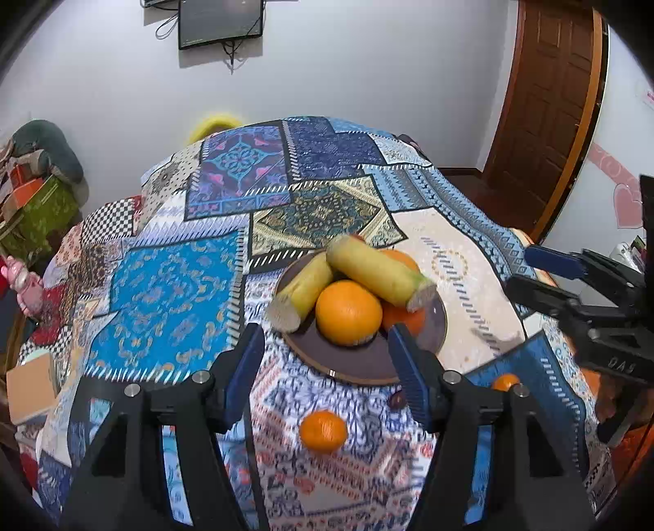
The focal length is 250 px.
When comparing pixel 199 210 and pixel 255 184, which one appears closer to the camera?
pixel 199 210

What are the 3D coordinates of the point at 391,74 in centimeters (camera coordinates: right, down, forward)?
(38.0, -113.4, 115.3)

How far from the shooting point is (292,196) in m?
0.44

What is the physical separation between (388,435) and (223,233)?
1.209 feet

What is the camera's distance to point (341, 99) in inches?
47.37

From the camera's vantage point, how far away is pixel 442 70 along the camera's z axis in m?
1.18

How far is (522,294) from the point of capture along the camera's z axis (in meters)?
0.12

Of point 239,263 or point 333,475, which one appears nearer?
point 333,475

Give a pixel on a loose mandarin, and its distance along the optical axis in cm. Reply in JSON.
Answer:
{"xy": [322, 430], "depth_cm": 15.0}

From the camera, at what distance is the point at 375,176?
48.1 cm

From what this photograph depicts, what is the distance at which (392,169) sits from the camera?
0.51m

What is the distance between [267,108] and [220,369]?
137.3 cm

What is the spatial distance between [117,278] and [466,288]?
1.778 feet

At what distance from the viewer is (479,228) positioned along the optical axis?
1.210 feet

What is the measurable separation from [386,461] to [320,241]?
0.956ft

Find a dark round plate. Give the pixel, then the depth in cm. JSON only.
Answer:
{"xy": [360, 363], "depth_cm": 22.3}

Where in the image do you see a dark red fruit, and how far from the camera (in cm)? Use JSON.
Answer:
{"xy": [396, 400], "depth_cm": 19.2}

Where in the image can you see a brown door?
(543, 102)

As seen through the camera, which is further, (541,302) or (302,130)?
(302,130)

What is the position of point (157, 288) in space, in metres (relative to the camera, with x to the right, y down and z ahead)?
(-0.231, 0.033, 0.284)

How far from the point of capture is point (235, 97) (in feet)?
3.29
